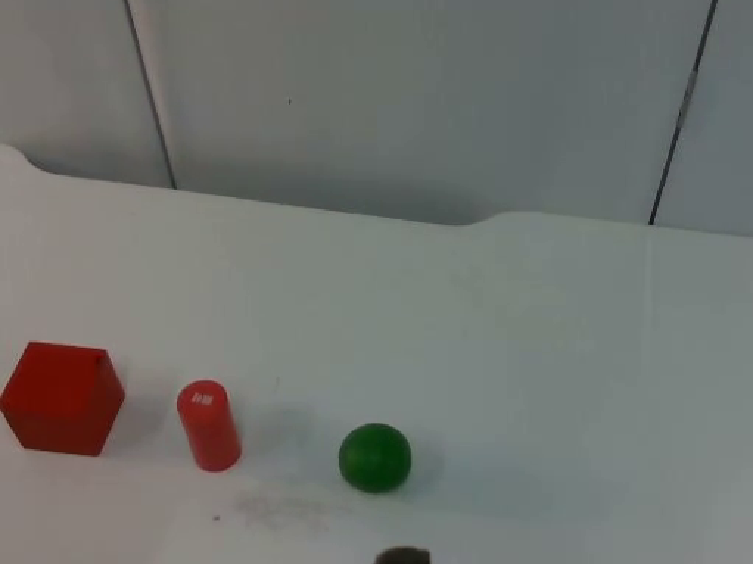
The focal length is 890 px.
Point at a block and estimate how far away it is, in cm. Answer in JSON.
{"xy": [64, 395], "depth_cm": 53.1}
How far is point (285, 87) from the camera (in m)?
0.665
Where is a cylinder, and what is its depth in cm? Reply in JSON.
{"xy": [204, 413], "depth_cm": 51.5}
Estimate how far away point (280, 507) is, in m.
0.546
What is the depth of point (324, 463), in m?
0.567
